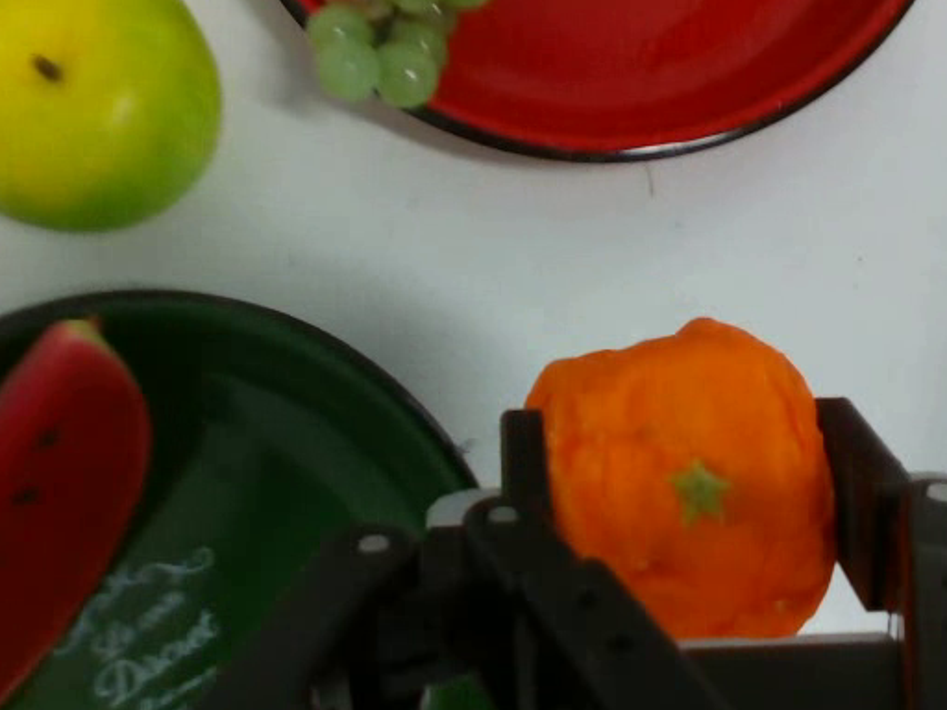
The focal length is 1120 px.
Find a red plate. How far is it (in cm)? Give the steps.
Pixel: (683, 0)
Edge pixels: (461, 25), (894, 25)
Size in the image = 894 - 461 = 433 px
True size ≈ 13.7 cm
Distance = focal length * true size / size in the image = 1120 * 13.7 / 433 = 35.4 cm
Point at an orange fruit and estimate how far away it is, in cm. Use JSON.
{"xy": [690, 474], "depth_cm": 17.0}
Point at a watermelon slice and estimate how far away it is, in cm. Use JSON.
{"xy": [8, 548], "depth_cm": 28.5}
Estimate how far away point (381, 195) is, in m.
0.36
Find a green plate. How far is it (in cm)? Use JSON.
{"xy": [276, 463], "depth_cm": 33.8}
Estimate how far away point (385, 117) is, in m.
0.37
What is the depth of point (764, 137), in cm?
38.4
